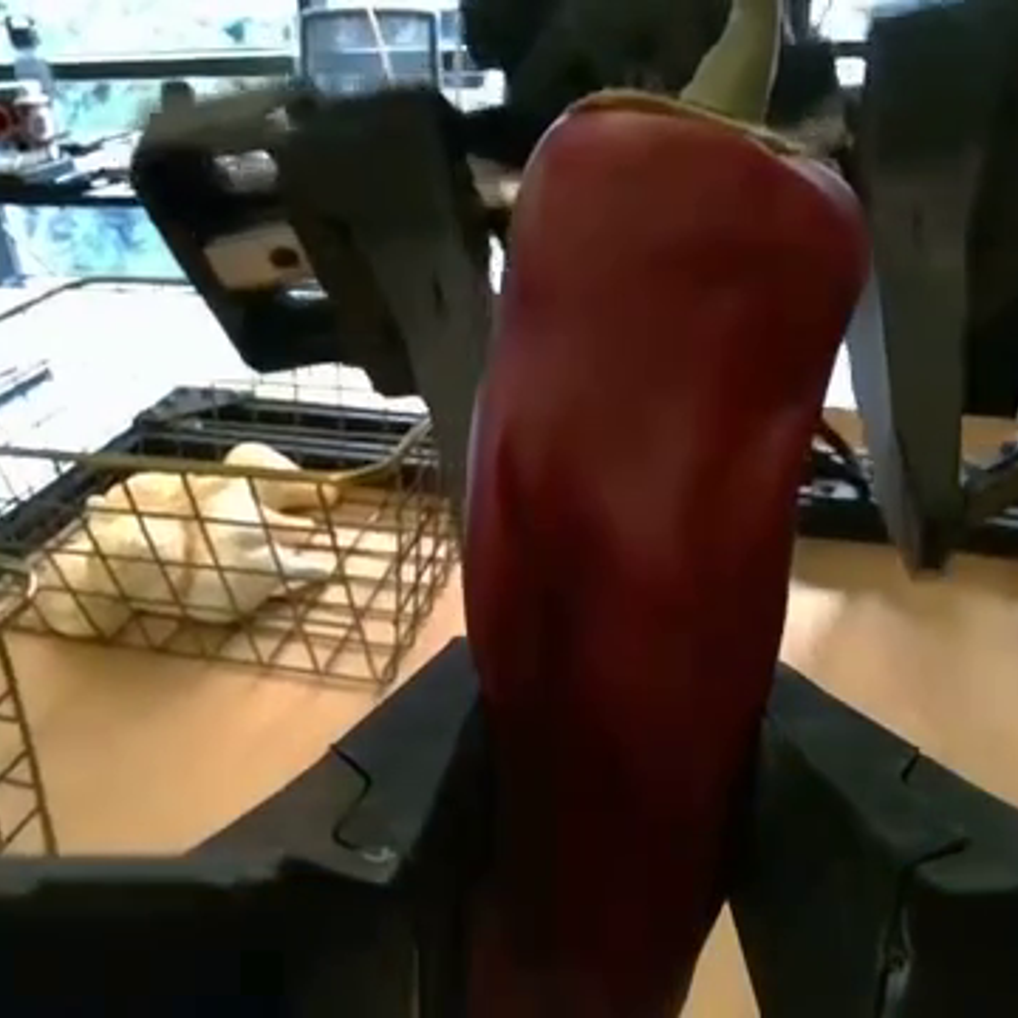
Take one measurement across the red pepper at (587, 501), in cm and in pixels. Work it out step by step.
Real size ≈ 3.0 cm
Edges: (471, 479), (793, 540)
Apparent size = sqrt((793 - 471)^2 + (540 - 479)^2) = 328 px
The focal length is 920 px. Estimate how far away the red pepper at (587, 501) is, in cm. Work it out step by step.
Depth = focal length * real size / apparent size = 920 * 3.0 / 328 = 8.4 cm
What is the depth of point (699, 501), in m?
0.080
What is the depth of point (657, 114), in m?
0.075
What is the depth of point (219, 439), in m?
0.611
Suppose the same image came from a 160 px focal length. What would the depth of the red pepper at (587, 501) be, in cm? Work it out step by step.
Depth = focal length * real size / apparent size = 160 * 3.0 / 328 = 1.5 cm
